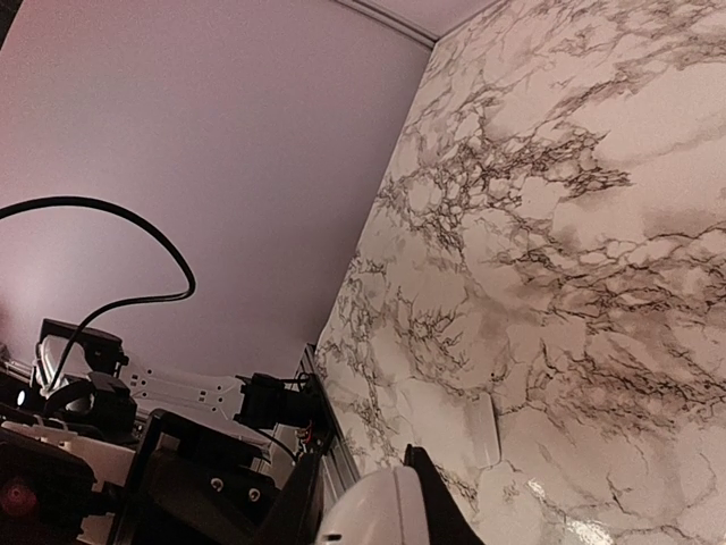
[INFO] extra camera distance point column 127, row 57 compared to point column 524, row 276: 12.6 inches
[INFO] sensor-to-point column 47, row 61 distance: 22.6 inches
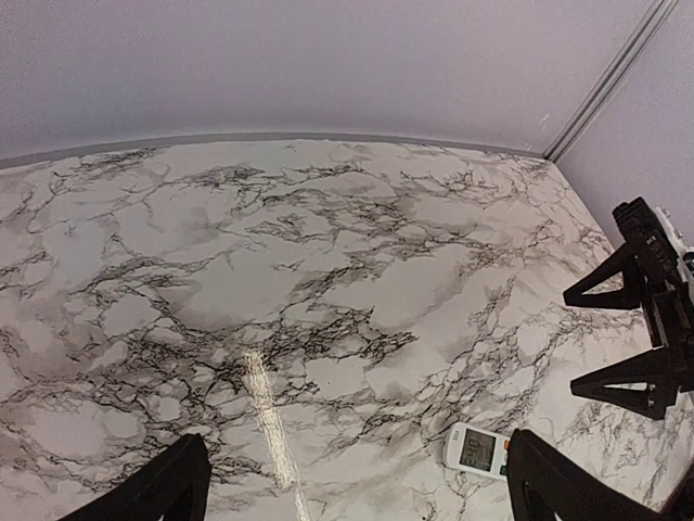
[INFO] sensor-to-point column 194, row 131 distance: 18.6 inches
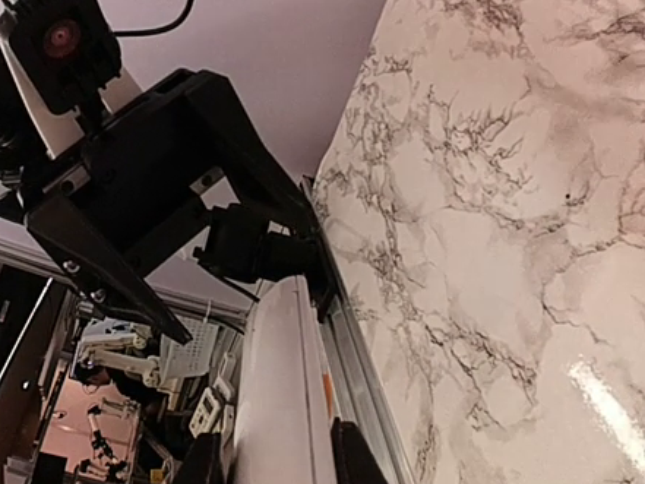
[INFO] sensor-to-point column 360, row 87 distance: 26.0 inches
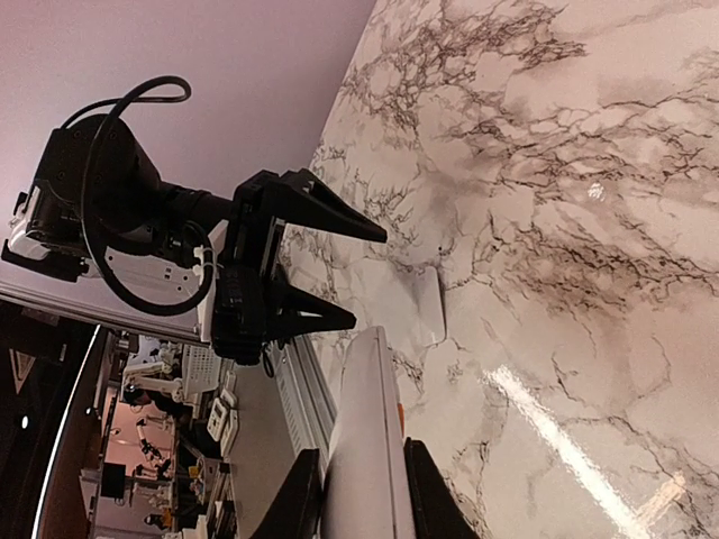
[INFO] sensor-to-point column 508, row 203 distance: 9.6 inches
